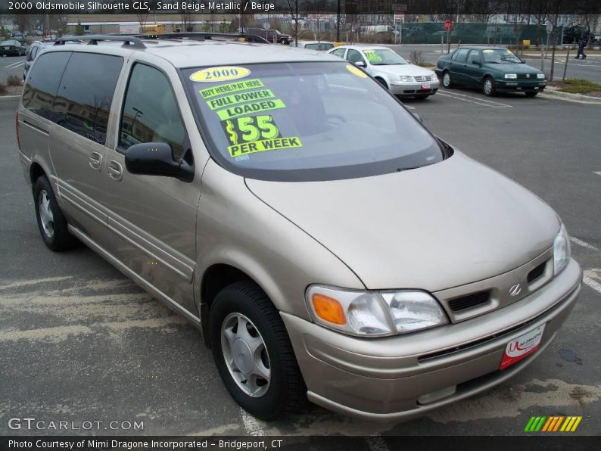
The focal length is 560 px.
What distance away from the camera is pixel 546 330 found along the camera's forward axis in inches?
106

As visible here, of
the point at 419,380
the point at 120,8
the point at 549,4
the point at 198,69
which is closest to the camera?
the point at 419,380

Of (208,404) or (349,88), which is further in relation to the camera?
(349,88)

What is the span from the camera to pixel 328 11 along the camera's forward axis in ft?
167

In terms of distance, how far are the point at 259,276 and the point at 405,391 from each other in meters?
0.79

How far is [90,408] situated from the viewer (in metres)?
2.98

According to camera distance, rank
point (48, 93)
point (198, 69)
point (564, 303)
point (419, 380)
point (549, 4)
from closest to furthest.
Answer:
point (419, 380), point (564, 303), point (198, 69), point (48, 93), point (549, 4)

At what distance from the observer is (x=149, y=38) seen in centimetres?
448

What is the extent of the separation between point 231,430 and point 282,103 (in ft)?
6.01

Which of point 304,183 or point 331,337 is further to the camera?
point 304,183

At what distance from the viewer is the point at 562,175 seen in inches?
306

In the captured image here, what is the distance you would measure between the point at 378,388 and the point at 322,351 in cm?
27

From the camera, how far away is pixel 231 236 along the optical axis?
8.74 ft

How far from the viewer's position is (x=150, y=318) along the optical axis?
393cm

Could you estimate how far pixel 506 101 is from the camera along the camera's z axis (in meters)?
16.4

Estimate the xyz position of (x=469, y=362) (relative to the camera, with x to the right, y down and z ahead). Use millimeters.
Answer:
(705, 573, 2344)

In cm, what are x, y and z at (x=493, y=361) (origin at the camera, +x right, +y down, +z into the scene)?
(84, 59, 244)

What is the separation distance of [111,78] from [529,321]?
2988mm

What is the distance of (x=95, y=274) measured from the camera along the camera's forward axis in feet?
15.3

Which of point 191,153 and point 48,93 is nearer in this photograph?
point 191,153

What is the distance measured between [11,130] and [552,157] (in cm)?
1038

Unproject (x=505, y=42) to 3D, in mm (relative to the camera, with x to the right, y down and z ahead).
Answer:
(19263, -17201, 52847)

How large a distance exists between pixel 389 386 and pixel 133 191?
78.0 inches
